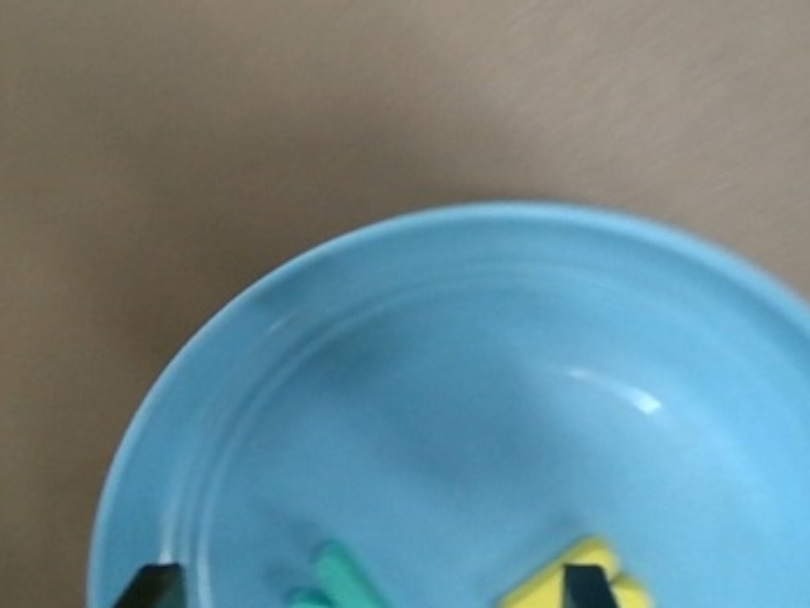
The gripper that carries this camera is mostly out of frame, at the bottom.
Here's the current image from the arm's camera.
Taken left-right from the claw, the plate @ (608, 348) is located 53 millimeters to the right.
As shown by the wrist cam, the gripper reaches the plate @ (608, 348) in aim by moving up.
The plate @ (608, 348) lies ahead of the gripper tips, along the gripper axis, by 53 millimeters.
